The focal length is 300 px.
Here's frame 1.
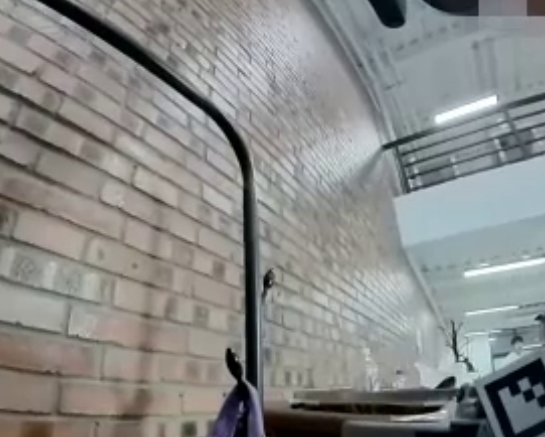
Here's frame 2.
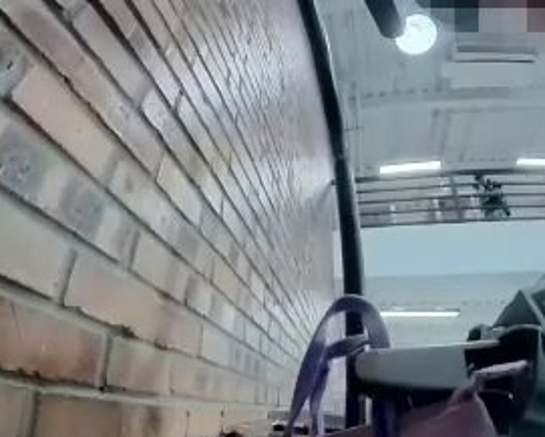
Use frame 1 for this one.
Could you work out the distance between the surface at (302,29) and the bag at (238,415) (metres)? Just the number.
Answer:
2.83
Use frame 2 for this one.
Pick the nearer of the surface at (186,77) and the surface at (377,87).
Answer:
surface at (186,77)
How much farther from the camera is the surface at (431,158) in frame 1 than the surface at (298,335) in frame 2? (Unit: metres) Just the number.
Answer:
2.76
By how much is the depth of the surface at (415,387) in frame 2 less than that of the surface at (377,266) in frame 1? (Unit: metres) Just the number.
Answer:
1.98
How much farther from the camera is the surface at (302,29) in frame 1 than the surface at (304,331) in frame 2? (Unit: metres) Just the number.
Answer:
1.09
